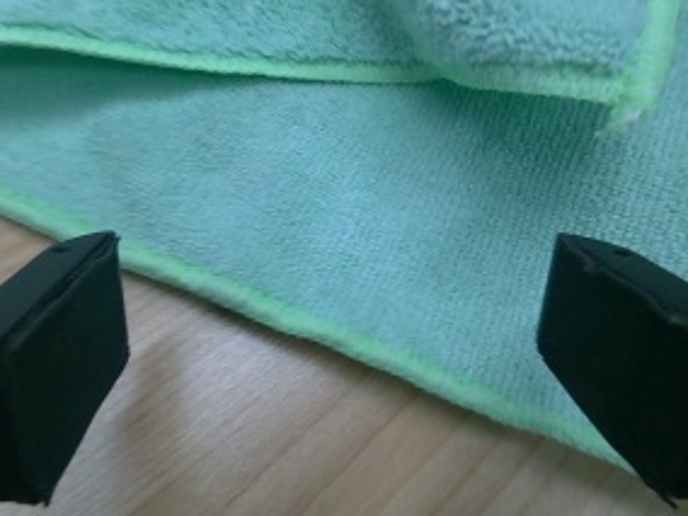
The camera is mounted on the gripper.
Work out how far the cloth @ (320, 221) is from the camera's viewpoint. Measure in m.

0.125 m

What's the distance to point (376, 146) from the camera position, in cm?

14.1 cm

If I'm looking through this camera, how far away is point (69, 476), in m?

0.103 m

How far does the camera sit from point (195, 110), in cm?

13.8 cm

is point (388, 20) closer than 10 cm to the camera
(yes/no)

no

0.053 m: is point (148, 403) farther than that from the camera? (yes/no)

yes

